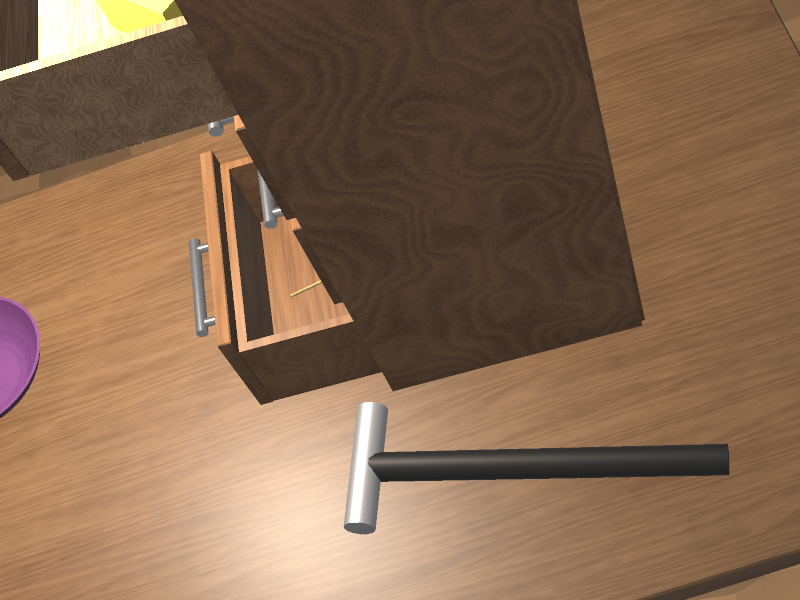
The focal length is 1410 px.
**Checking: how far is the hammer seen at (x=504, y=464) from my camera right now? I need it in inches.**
Around 45.3 inches.

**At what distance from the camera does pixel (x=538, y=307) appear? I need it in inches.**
Around 45.7 inches.

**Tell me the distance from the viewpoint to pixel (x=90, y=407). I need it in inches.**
Around 51.7 inches.

